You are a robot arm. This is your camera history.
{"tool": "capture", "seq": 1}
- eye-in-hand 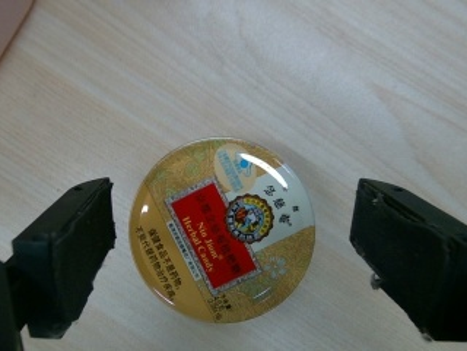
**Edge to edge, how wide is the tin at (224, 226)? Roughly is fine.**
Approximately 7 cm

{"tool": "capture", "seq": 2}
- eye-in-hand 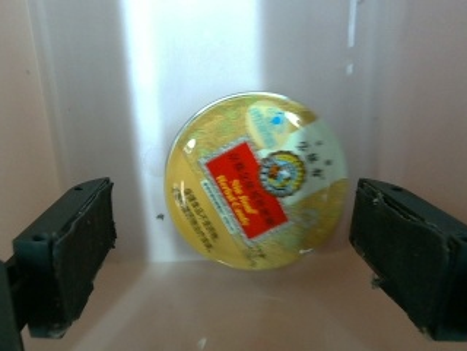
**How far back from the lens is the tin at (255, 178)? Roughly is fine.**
Approximately 12 cm

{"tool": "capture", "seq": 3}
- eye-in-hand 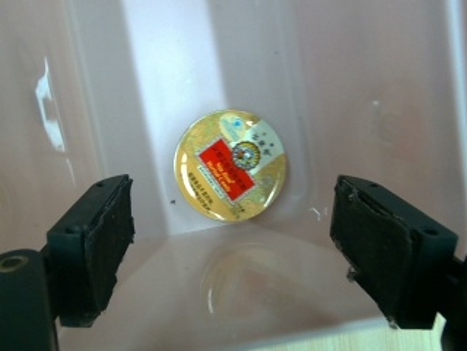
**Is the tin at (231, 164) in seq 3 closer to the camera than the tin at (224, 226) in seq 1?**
No

